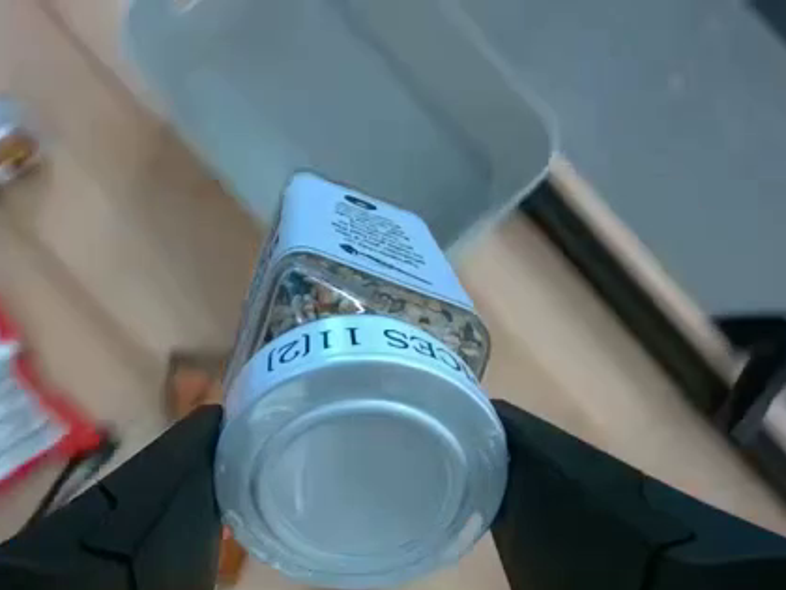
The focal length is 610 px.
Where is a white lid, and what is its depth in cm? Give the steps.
Position in the image: (365, 456)
Opposite edges: (218, 451), (506, 451)
Apparent size = 506 - 218 = 288 px
True size ≈ 4.3 cm
Distance from the camera = focal length · true size / apparent size = 610 · 4.3 / 288 = 9.1 cm
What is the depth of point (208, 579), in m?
0.09
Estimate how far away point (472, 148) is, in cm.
34.9
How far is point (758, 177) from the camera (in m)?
1.29
